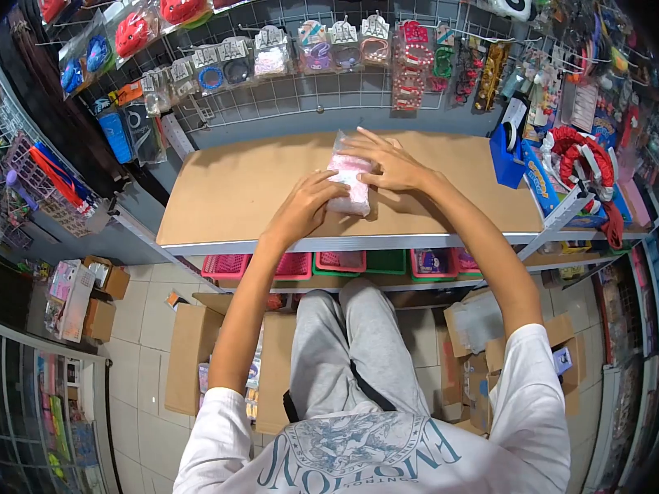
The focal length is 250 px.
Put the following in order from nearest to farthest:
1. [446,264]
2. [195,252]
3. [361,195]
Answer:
[361,195]
[195,252]
[446,264]

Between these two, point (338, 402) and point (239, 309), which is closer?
point (239, 309)

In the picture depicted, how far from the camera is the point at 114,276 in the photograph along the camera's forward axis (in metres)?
1.083

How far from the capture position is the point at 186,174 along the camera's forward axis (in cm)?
56.1

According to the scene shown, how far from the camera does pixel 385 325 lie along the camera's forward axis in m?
0.554

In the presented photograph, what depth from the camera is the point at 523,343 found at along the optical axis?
8.54 inches

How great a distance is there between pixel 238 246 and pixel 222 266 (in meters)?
0.280

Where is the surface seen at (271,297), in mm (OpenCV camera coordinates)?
(-217, 188, 921)

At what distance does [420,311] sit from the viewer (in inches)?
43.04

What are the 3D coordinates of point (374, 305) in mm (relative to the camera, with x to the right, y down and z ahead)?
(107, 137, 585)

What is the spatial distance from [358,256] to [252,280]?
35.7 cm

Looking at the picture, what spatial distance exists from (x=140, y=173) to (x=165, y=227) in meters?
0.341

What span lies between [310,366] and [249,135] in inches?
23.76

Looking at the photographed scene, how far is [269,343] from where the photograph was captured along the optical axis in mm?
806

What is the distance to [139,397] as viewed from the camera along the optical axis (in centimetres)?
89.5

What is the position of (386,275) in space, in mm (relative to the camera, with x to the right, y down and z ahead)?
(157, 76, 683)

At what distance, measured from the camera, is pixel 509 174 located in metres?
0.439

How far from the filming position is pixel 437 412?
34.81 inches

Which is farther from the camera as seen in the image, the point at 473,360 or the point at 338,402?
the point at 473,360

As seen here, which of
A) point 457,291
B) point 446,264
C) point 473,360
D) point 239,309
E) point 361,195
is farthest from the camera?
point 457,291

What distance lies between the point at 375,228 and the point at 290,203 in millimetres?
158

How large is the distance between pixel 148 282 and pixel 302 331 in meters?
1.156

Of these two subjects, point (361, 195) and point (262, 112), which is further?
point (262, 112)
